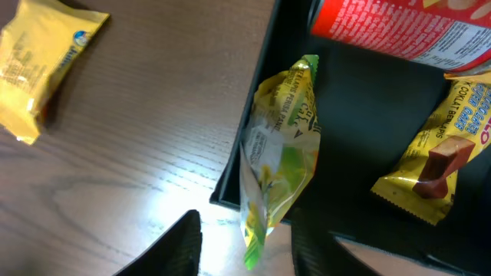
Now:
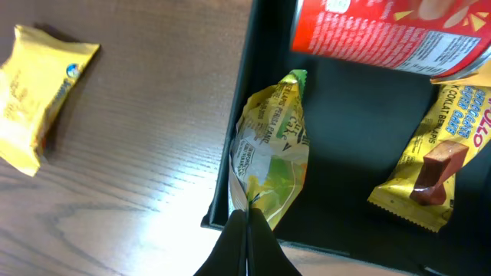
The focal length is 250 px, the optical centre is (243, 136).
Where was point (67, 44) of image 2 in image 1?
[76, 10]
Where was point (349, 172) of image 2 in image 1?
[354, 162]
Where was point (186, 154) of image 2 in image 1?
[192, 133]
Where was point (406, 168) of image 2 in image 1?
[411, 161]
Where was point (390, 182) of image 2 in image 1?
[394, 174]
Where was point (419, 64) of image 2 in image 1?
[438, 56]
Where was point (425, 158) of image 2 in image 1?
[430, 152]
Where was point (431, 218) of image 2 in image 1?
[430, 212]
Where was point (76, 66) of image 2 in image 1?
[84, 33]
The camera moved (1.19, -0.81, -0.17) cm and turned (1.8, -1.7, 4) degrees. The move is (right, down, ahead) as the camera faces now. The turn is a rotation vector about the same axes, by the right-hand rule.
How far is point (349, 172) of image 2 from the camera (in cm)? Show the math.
Same point in image 1: (354, 162)
Lens distortion: small
Corrected for the turn = (354, 162) rotated by (-1.8, 1.7, -4) degrees = (365, 162)
Disparity in x = 365 − 349 = 16 px
Pixels from centre = 365 − 243 = 122 px
Depth = (focal length × move right − pixels from centre × move ahead) / disparity = (250 × 1.19 − 122 × (-0.17)) / 16 = (297.5 − (-20.74)) / 16 = 318.24 / 16 = 19.9 cm
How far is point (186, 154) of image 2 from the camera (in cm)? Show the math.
Same point in image 1: (192, 133)
Lens distortion: small
Corrected for the turn = (192, 133) rotated by (-1.8, 1.7, -4) degrees = (200, 144)
Disparity in x = 200 − 186 = 14 px
Pixels from centre = 200 − 243 = -43 px
Depth = (focal length × move right − pixels from centre × move ahead) / disparity = (250 × 1.19 − (-43) × (-0.17)) / 14 = (297.5 − 7.31) / 14 = 290.19 / 14 = 20.7 cm
